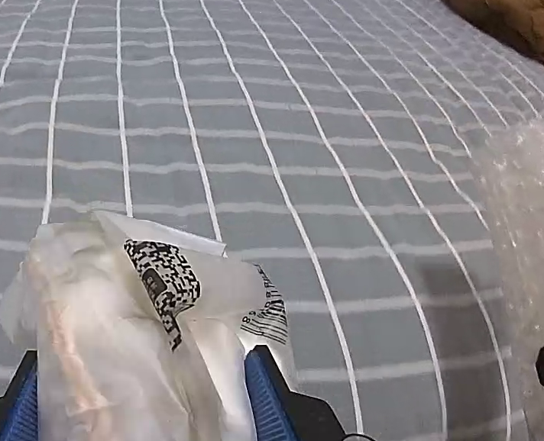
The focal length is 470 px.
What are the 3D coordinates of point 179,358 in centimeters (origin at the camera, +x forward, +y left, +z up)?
(9.5, 1.9, -2.9)

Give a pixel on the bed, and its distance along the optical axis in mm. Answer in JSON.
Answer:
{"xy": [73, 93], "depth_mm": 327}

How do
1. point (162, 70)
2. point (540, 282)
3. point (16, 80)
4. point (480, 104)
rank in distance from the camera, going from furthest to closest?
1. point (480, 104)
2. point (162, 70)
3. point (16, 80)
4. point (540, 282)

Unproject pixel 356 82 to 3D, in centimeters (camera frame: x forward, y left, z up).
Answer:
(43.1, -8.5, 12.9)

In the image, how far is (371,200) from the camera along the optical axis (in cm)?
30.9

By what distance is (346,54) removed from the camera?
0.48m

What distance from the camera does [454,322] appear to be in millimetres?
247

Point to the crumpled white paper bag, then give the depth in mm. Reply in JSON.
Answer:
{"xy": [142, 406], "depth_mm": 85}

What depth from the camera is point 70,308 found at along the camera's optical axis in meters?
0.09

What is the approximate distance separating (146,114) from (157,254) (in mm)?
245

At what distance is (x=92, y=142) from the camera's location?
0.29 m

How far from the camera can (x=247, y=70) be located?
0.40m

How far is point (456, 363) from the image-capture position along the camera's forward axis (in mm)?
231

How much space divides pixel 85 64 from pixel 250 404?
1.151ft

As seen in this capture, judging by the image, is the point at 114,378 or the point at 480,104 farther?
the point at 480,104

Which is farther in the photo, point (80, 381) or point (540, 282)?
point (540, 282)

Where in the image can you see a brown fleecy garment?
[539, 9]

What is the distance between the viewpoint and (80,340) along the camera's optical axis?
8.5cm

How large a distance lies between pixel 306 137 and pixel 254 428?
273mm

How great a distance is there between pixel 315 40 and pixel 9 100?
1.063ft
